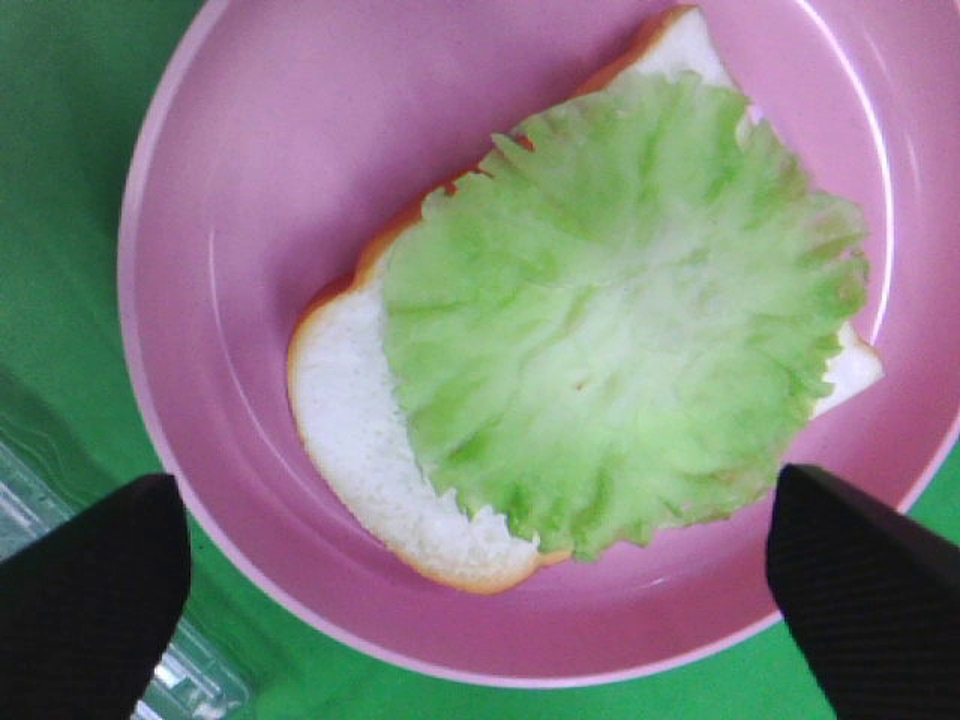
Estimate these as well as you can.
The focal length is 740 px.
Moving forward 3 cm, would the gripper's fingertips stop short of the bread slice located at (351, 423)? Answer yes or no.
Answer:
yes
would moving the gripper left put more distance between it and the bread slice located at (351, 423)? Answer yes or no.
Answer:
no
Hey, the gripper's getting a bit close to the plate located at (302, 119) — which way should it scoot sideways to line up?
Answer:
left
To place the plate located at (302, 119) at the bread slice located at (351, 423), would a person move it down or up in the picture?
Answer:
down
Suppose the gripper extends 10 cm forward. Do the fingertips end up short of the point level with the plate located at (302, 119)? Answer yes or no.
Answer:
no
